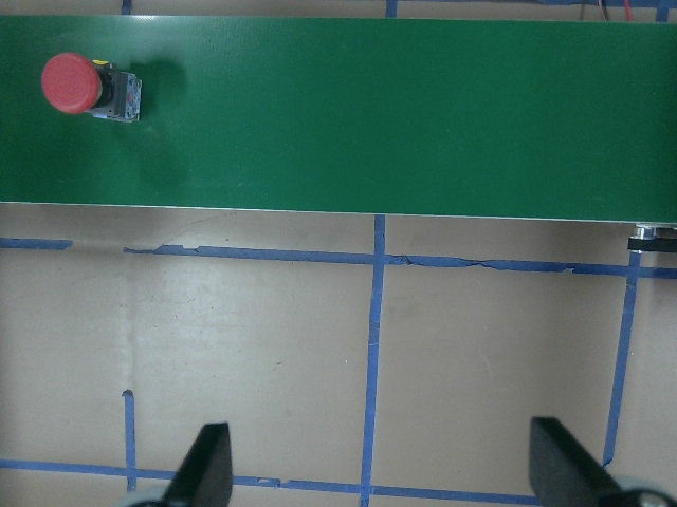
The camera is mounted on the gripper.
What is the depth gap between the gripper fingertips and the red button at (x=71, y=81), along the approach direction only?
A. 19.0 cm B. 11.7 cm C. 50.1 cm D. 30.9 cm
A.
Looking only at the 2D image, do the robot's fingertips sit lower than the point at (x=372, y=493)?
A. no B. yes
A.
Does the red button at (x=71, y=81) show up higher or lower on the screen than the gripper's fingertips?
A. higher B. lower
A.
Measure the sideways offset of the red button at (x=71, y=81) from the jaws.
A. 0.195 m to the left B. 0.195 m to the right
A.
